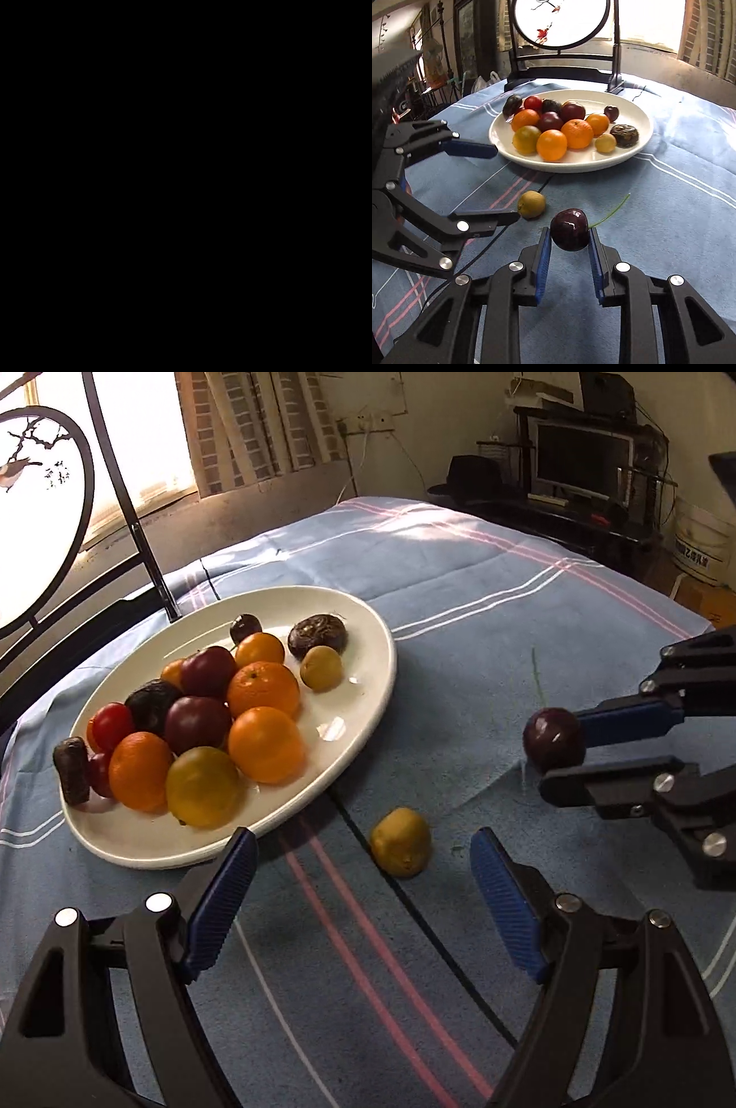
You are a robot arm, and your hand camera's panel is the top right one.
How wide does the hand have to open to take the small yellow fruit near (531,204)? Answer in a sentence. The true width of the small yellow fruit near (531,204) is 2.8 cm.
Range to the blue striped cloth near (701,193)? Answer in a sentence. The depth of the blue striped cloth near (701,193) is 18.8 cm.
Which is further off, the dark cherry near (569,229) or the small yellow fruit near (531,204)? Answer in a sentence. Of the dark cherry near (569,229) and the small yellow fruit near (531,204), the camera is farther from the small yellow fruit.
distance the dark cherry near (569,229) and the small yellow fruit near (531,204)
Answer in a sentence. The distance separating the dark cherry near (569,229) and the small yellow fruit near (531,204) is roughly 6.4 cm.
